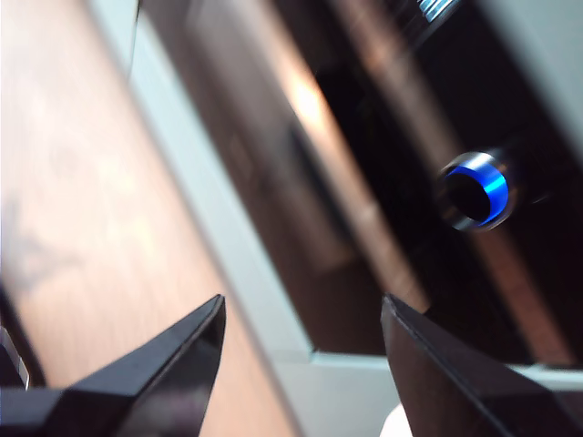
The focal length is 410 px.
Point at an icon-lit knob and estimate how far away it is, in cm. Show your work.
Position in the image: (476, 195)
Edge pixels: (476, 152), (476, 229)
Size in the image = 229 - 152 = 77 px
Real size ≈ 5.2 cm
Depth = focal length * real size / size in the image = 410 * 5.2 / 77 = 27.7 cm
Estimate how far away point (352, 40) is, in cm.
29.2
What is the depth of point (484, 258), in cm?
29.6
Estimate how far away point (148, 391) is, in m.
0.079
